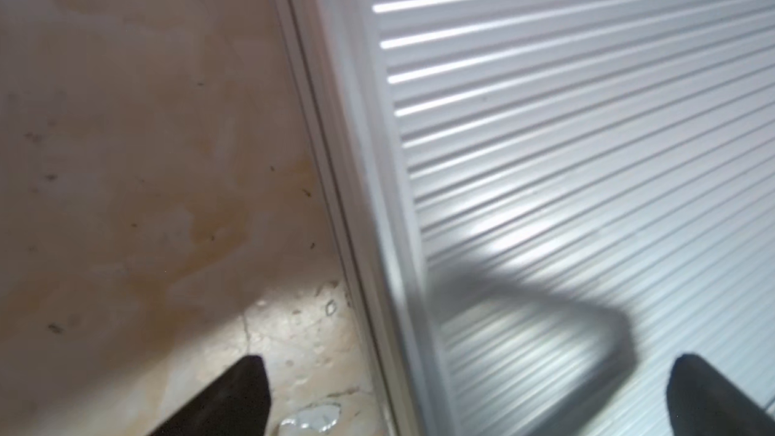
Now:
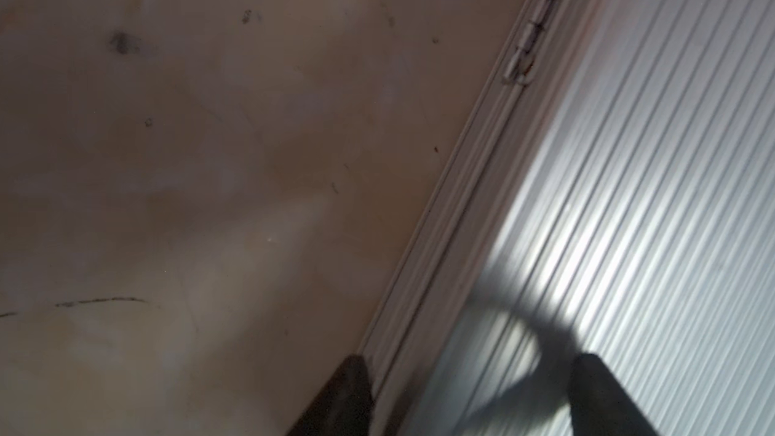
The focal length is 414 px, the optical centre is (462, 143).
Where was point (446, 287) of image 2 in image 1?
moved
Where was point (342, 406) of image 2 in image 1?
on the gripper
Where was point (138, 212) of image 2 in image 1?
out of view
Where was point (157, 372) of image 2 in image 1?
out of view
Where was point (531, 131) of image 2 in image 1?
moved
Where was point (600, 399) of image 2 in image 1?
on the gripper
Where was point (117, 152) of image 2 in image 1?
out of view
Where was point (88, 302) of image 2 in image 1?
out of view
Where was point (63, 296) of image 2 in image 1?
out of view
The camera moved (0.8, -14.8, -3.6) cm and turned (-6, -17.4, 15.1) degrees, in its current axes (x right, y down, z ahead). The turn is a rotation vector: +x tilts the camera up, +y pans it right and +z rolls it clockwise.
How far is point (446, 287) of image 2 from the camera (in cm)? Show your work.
Match in image 1: it moved, so can't triangulate
Depth by eye ≈ 9.3 cm
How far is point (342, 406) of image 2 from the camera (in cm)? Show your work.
Match in image 1: it moves with the camera, so can't triangulate
Depth by eye ≈ 7.8 cm
